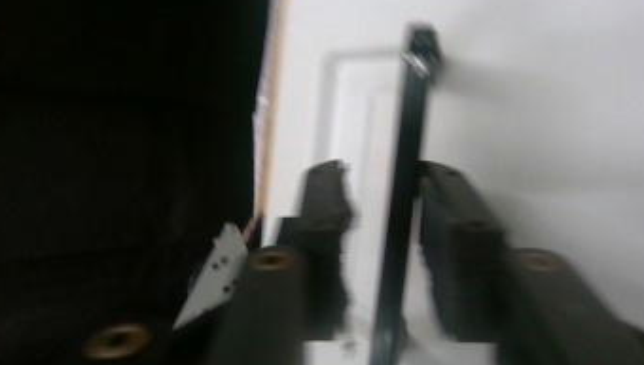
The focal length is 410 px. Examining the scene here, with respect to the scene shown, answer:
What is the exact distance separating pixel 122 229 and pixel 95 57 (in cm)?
39.9

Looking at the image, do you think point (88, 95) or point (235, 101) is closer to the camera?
point (88, 95)

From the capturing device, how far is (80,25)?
2.906ft

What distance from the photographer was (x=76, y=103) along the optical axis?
36.17 inches

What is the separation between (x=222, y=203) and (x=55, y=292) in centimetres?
43.4

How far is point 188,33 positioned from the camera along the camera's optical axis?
1025 mm

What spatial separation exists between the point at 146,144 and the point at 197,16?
34.2 cm

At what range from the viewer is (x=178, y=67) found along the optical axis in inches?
40.72

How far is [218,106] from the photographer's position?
3.699 ft

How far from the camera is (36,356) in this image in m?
0.898

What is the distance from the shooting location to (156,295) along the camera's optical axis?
1081mm

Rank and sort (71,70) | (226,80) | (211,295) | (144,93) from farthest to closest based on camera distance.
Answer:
(226,80)
(144,93)
(71,70)
(211,295)

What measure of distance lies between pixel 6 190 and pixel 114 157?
20.8 centimetres

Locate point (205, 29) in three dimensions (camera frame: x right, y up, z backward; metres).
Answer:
(-0.293, 0.389, -1.048)

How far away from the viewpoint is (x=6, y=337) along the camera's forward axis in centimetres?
86.5

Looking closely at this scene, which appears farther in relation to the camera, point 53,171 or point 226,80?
point 226,80

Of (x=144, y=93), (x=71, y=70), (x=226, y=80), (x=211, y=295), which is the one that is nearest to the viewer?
(x=211, y=295)

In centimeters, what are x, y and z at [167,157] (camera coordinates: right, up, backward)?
(-38.9, 6.3, -106.7)

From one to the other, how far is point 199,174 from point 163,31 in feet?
1.217

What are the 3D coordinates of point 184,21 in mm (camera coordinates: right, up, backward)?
(-333, 393, -1011)

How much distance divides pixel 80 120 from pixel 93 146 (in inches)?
2.51

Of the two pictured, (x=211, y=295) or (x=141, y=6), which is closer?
(x=211, y=295)

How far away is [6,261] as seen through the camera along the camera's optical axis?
86.8cm
